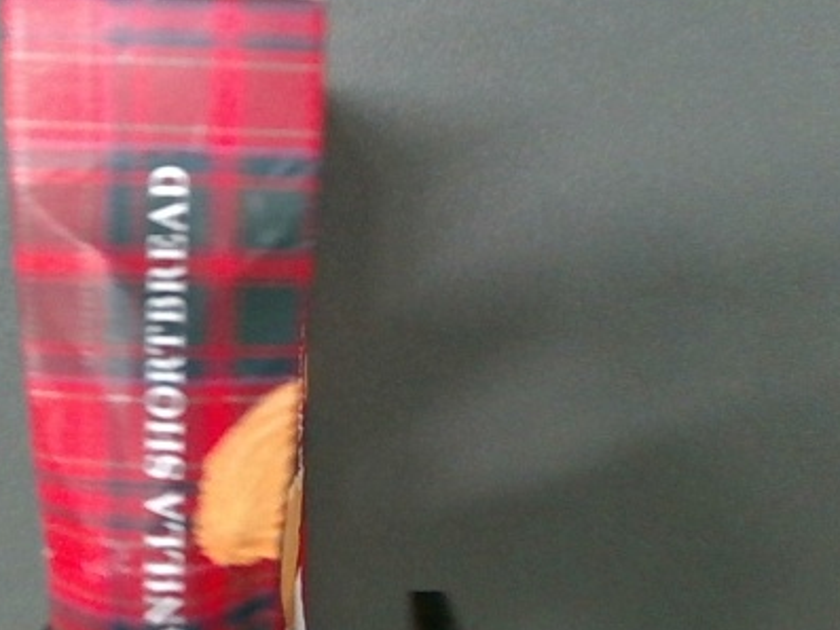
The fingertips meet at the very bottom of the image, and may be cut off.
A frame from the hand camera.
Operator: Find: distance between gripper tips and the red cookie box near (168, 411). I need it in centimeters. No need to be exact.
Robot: The red cookie box near (168, 411) is 7 cm away.
